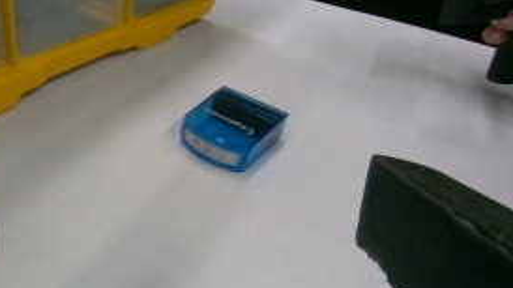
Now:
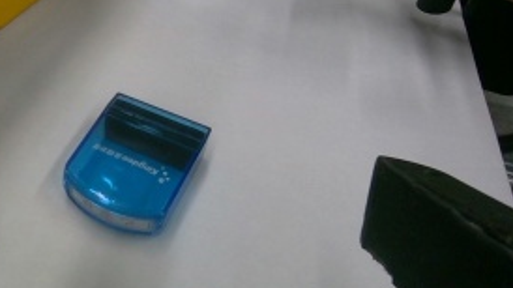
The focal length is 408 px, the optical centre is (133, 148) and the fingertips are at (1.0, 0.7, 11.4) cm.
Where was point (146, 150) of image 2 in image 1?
[241, 117]
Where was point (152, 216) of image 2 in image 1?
[240, 150]
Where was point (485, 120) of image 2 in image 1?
out of view
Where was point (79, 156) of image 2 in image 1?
[195, 112]
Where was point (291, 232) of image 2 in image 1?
[343, 192]
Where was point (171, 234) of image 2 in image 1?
[250, 174]
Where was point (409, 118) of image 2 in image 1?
[463, 148]
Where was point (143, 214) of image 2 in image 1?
[234, 148]
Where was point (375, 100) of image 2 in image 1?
[434, 132]
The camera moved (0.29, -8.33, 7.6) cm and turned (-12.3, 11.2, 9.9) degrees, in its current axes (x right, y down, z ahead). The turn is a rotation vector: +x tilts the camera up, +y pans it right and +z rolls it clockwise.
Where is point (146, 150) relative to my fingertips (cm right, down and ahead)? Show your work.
Same point in image 1: (241, 117)
Lens distortion: small
Without the rotation = (241, 117) rotated by (12.3, -11.2, -9.9) degrees = (147, 17)
Parallax in y = 17 − 150 = -133 px
Pixels from centre = 17 − 148 = -131 px
Depth = (focal length × move down − pixels from centre × move ahead) / parallax = (408 × (-8.33) − (-131) × 7.6) / (-133) = (-3398.64 − (-995.6)) / (-133) = -2403.04 / (-133) = 18.1 cm
Right of the camera = (x − centre x) × depth / focal length = (146 − 133) × 18.1 / 408 = 0.6 cm
Down from the camera = (y − centre y) × depth / focal length = (150 − 148) × 18.1 / 408 = 0.1 cm
From the fingertips = (right, down, depth) − fingertips = (0.6, 0.1, 18.1) − (1.0, 0.7, 11.4) = (-0.4, -0.6, 6.7) cm
Between the fingers? no
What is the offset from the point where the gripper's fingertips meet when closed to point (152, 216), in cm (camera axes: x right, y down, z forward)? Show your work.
Same point in image 1: (240, 150)
Lens distortion: small
Without the rotation = (240, 150) rotated by (12.3, -11.2, -9.9) degrees = (151, 51)
Parallax in y = 51 − 216 = -165 px
Pixels from centre = 51 − 148 = -97 px
Depth = (focal length × move down − pixels from centre × move ahead) / parallax = (408 × (-8.33) − (-97) × 7.6) / (-165) = (-3398.64 − (-737.2)) / (-165) = -2661.44 / (-165) = 16.1 cm
Right of the camera = (x − centre x) × depth / focal length = (152 − 133) × 16.1 / 408 = 0.7 cm
Down from the camera = (y − centre y) × depth / focal length = (216 − 148) × 16.1 / 408 = 2.7 cm
From the fingertips = (right, down, depth) − fingertips = (0.7, 2.7, 16.1) − (1.0, 0.7, 11.4) = (-0.3, 2.0, 4.7) cm
Between the fingers? no
